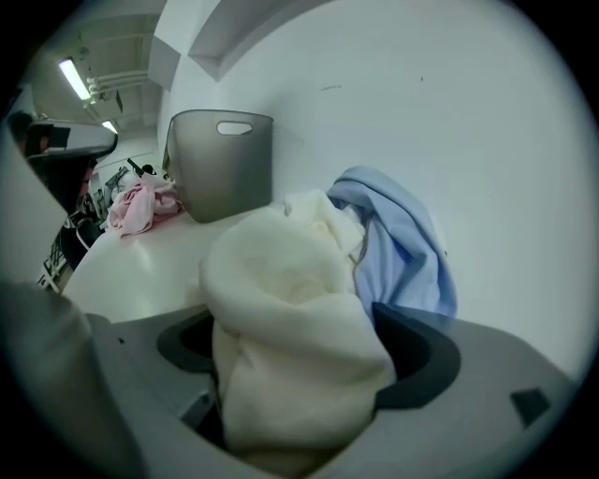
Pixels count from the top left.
In the real scene, the point at column 368, row 133 and the point at column 201, row 213 are separated by 38.1 cm, point to point.
Between the point at column 328, row 187 and the point at column 368, row 133, the one that comes first in depth is the point at column 368, row 133.
The distance between the camera and the point at column 406, row 140 comes out to 16.8 cm.
